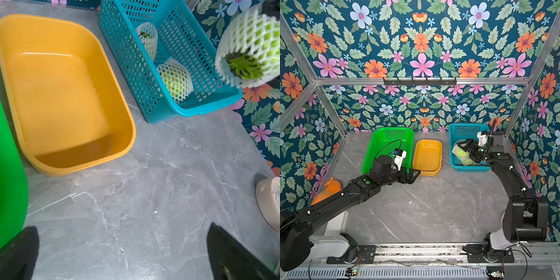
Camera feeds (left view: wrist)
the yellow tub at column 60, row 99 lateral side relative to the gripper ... left
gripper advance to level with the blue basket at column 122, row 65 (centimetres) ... 36
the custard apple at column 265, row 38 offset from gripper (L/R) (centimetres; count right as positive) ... 15
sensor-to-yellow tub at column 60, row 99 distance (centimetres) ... 31
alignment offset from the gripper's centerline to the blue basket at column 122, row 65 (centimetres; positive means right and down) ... -1, -4
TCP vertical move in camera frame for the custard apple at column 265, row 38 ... up
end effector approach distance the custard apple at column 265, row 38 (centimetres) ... 15
